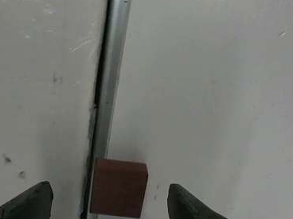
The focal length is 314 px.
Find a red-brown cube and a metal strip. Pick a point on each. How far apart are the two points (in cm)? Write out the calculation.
Red-brown cube: at (119, 189), depth ≈ 17.4 cm
Metal strip: at (109, 82), depth ≈ 16.3 cm
Offset across the image ≈ 5.7 cm
Depth offset = 17.4 - 16.3 = 1.1 cm
Straight-line distance = √(offset across the image² + depth offset²) = √(5.7² + 1.1²) = 5.8 cm
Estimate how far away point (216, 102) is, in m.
0.17
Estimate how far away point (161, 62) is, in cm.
15.9
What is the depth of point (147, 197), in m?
0.19
